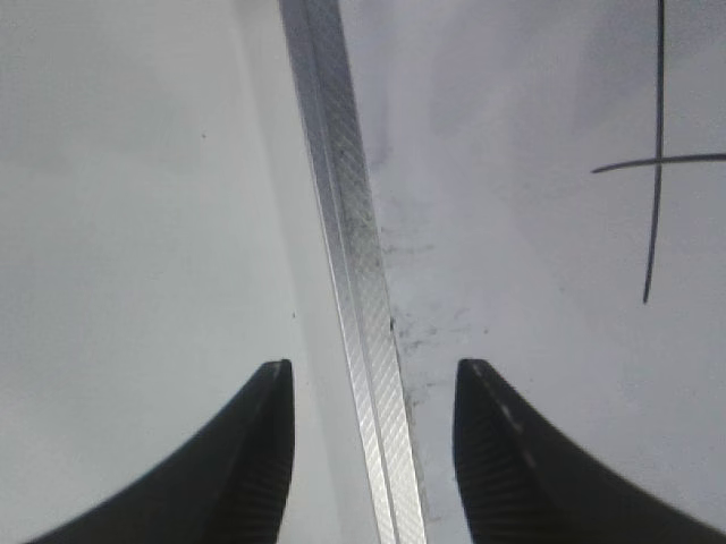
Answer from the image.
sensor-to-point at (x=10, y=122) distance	186 millimetres
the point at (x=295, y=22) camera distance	179 millimetres
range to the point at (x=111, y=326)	202 millimetres
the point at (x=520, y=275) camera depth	196 millimetres
